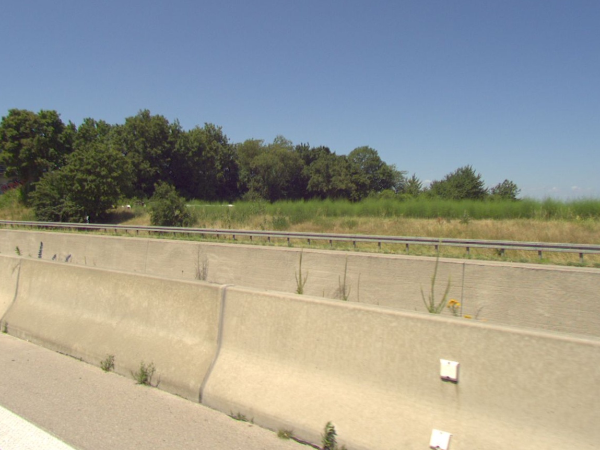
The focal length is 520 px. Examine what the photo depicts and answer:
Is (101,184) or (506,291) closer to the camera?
(506,291)

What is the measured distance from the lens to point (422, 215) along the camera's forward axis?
119ft

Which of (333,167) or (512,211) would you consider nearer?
(512,211)

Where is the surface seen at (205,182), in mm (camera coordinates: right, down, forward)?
(-13929, -6050, 74999)

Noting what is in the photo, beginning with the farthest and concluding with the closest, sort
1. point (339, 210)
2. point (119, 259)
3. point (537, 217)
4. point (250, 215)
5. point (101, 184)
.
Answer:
point (101, 184) > point (250, 215) > point (339, 210) > point (537, 217) > point (119, 259)

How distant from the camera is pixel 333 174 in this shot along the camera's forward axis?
75013 mm

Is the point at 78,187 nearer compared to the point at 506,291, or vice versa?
the point at 506,291

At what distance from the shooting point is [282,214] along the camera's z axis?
4343 cm

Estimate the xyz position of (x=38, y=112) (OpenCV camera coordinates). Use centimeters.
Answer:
(-3345, -1399, 6339)

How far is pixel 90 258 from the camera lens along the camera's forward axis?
8973 mm

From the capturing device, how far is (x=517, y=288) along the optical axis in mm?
4910

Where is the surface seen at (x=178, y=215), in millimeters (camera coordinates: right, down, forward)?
(-10220, -775, 42761)

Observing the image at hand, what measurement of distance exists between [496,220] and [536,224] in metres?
3.18

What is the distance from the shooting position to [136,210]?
185ft

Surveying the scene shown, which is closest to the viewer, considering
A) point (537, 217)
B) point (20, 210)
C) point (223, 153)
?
point (537, 217)

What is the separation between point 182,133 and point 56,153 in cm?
1713

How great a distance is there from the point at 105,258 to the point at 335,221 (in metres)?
29.0

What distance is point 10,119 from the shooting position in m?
61.7

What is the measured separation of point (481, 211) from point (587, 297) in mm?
30514

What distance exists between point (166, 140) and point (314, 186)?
21593mm

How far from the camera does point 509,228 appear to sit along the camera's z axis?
2965 centimetres

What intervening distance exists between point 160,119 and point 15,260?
63503 mm

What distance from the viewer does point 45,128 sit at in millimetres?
62369
